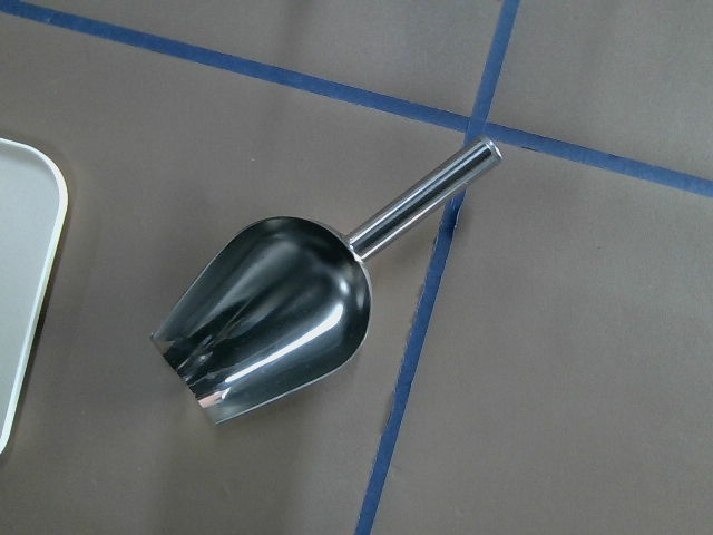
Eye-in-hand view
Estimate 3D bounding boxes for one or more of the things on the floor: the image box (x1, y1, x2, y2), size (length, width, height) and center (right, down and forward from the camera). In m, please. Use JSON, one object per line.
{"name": "metal scoop", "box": [152, 138, 501, 424], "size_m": [0.225, 0.093, 0.056], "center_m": [-0.018, 0.005, 0.304]}

